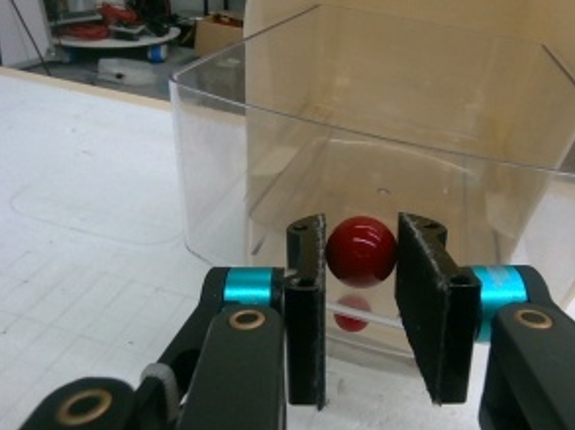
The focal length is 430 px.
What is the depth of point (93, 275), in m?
0.27
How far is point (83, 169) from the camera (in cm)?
37.4
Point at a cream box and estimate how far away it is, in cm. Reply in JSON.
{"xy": [452, 118], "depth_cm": 30.0}
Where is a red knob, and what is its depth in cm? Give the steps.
Pixel: (358, 254)
Edges: (361, 216), (361, 287)
Apparent size = 287 − 216 = 71 px
Physical size ≈ 1.9 cm
Depth = focal length × physical size / apparent size = 430 × 1.9 / 71 = 11.5 cm
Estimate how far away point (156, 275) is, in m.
0.28
